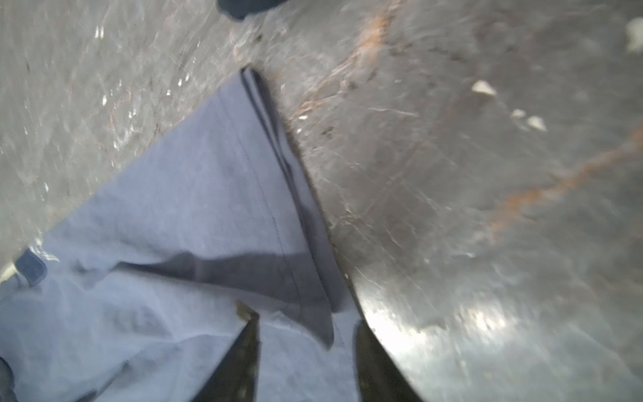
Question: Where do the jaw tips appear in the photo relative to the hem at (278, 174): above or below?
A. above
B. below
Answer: B

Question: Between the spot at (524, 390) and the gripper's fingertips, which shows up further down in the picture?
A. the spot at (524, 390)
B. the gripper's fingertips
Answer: A

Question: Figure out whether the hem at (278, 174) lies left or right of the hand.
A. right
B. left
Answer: B

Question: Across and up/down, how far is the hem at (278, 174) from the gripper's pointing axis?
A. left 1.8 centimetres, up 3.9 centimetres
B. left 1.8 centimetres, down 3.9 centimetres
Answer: A

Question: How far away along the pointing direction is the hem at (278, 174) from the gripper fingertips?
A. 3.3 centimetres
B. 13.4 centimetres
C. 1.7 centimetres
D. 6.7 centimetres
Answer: D

